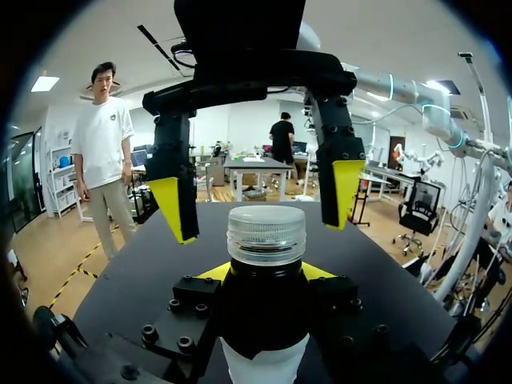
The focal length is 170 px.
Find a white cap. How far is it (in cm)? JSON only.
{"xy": [266, 234], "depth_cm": 7.4}
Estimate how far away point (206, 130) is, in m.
4.070
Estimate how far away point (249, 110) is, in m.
4.092
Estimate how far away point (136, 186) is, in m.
2.089
